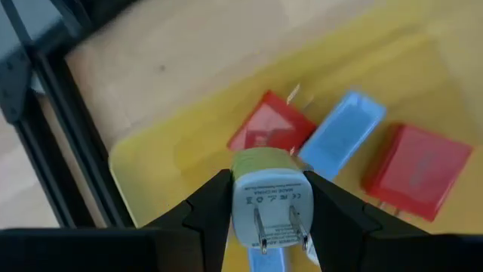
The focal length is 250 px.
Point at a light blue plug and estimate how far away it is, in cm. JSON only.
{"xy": [349, 124], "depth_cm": 15.2}
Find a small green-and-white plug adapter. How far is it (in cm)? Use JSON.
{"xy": [272, 207], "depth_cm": 8.8}
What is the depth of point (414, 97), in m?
0.18
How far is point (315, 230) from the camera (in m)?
0.09
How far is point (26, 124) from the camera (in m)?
0.25
